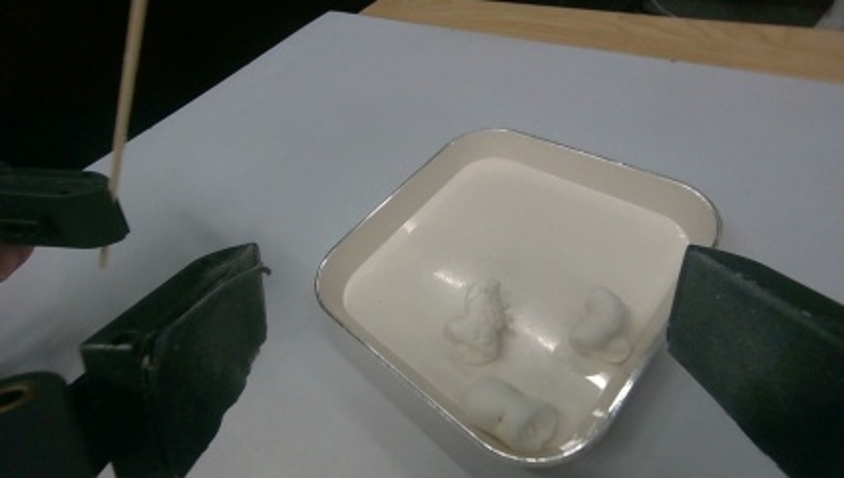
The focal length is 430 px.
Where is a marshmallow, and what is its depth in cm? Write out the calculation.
Location: (508, 413)
Opposite edges: (466, 394), (549, 436)
Size in pixels = sqrt((549 - 466)**2 + (436 - 394)**2) = 93 px
Actual size ~ 3.3 cm
Distance = focal length * actual size / size in pixels = 430 * 3.3 / 93 = 15.3 cm
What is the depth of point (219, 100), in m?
0.439
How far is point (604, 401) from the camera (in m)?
0.156
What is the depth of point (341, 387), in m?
0.197
